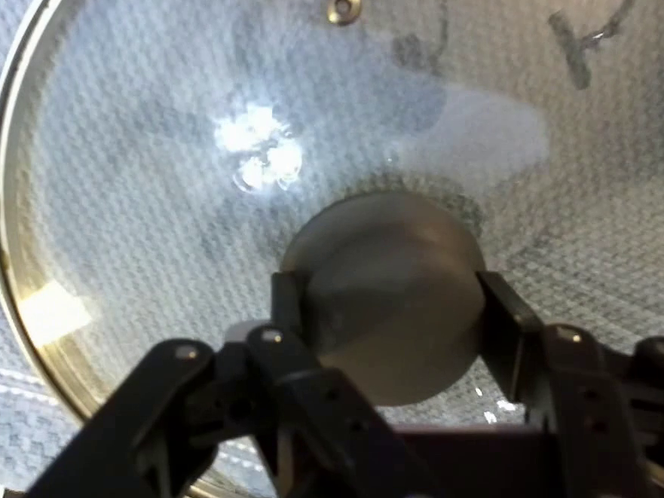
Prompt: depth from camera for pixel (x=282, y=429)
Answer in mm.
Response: Maybe 102 mm.

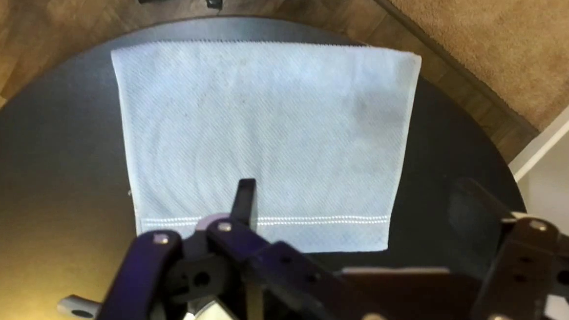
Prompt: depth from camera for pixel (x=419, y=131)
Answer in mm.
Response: Maybe 562 mm.

